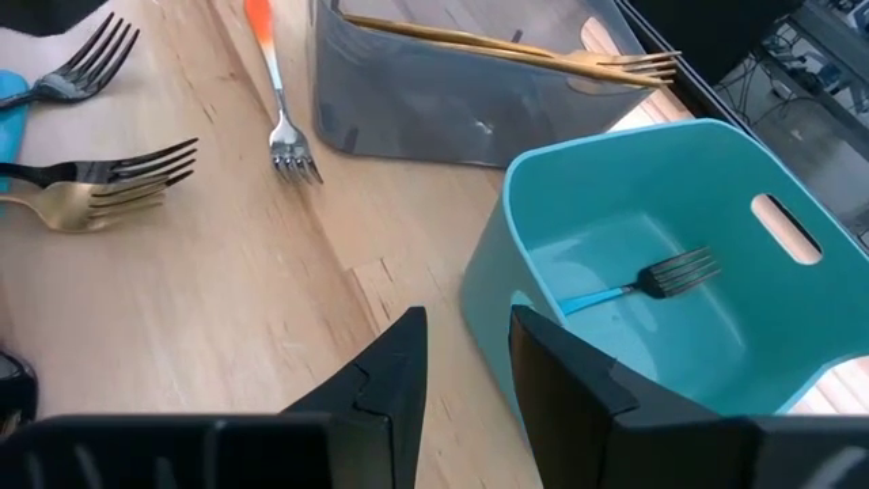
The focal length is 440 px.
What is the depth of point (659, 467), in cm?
5.1
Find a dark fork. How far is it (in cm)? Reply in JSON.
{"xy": [674, 276], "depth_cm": 28.0}
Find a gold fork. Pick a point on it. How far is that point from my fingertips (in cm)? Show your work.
Where the fingertips would meet: pixel (474, 321), depth ≈ 10.9 cm
Gold fork: pixel (79, 208), depth ≈ 18.8 cm
Forward = object depth - fingertip depth = 18.8 - 10.9 = 7.9 cm
Right of the fingertips ≈ -16.3 cm
Down from the fingertips ≈ -3.5 cm
Straight-line distance = √(forward² + right² + down²) = √(7.9² + (-16.3)² + (-3.5)²) = 18.4 cm
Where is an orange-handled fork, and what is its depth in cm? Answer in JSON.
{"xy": [293, 163], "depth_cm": 23.9}
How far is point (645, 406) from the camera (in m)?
0.06
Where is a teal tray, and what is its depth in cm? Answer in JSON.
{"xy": [619, 198], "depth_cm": 27.6}
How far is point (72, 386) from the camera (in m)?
0.16
